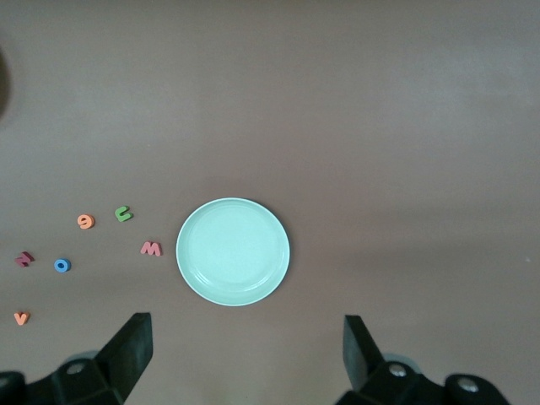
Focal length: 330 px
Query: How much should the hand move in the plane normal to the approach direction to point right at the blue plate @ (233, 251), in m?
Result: 0.055 m left / 0.074 m down
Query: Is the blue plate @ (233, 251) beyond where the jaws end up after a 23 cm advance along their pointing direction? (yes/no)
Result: yes
